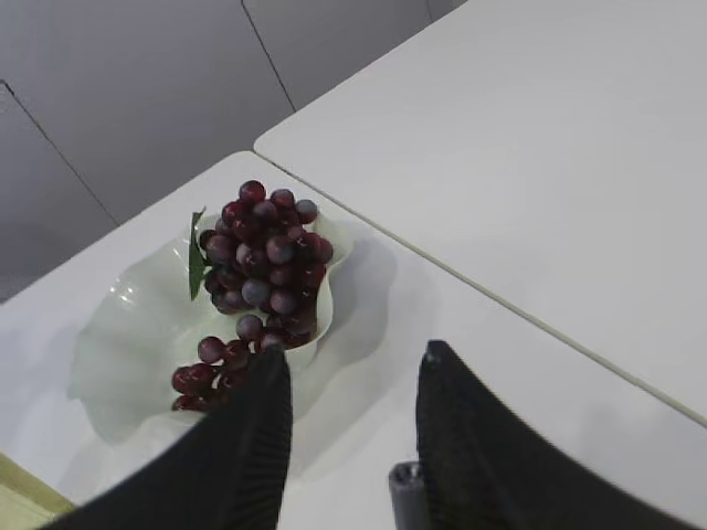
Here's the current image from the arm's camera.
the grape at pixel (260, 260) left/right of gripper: left
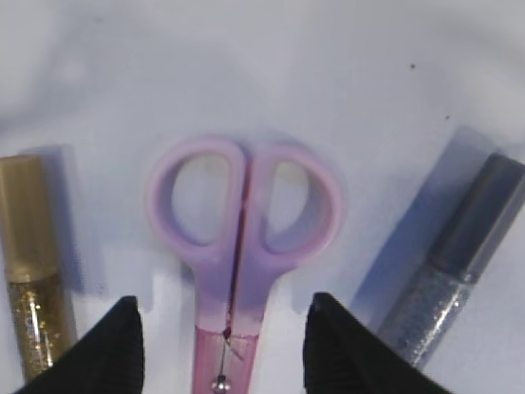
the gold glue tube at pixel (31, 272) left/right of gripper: left
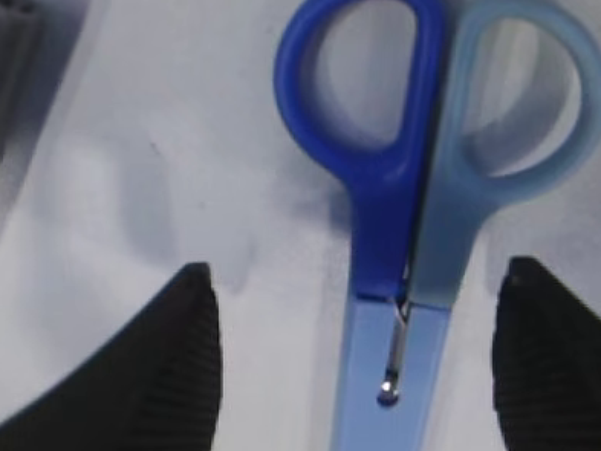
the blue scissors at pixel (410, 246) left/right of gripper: right
